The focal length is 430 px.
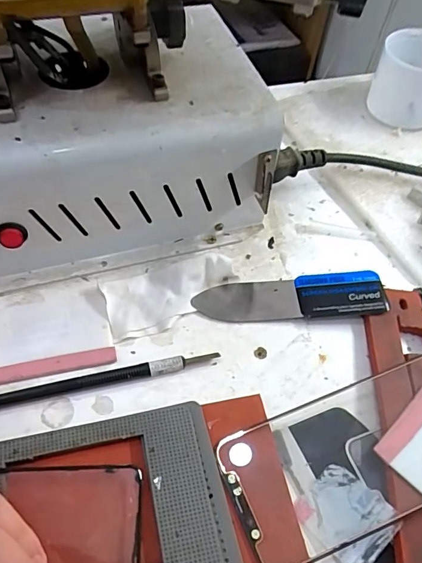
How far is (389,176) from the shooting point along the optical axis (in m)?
0.342

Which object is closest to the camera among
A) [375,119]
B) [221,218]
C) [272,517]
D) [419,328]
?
[272,517]

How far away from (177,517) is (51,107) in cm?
22.1

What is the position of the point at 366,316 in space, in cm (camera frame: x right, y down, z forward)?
(9.6, 2.3, 26.6)

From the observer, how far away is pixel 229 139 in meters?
0.249

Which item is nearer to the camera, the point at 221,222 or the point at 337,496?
the point at 337,496

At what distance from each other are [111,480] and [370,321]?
17.5 centimetres

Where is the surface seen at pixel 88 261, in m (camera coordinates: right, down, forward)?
(-0.080, -0.012, 0.285)

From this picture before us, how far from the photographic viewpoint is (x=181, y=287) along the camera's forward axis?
0.275 metres

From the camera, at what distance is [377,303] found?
0.271m

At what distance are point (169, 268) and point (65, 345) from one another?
0.081m

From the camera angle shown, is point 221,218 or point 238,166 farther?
point 221,218

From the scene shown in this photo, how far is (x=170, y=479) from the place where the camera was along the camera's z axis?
0.197m

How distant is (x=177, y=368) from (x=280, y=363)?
61 mm

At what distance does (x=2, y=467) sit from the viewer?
0.193m

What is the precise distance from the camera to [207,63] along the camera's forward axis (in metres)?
0.282

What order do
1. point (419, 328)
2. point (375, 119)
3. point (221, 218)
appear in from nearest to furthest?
point (419, 328) → point (221, 218) → point (375, 119)

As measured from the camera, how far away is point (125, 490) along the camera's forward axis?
191 mm

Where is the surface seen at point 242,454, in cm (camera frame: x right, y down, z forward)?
(1.6, 8.7, 20.8)

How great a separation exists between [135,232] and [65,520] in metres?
0.171

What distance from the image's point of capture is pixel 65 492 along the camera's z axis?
19.0 centimetres

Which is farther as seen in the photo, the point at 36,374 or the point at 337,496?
the point at 36,374

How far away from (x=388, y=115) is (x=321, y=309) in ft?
0.671
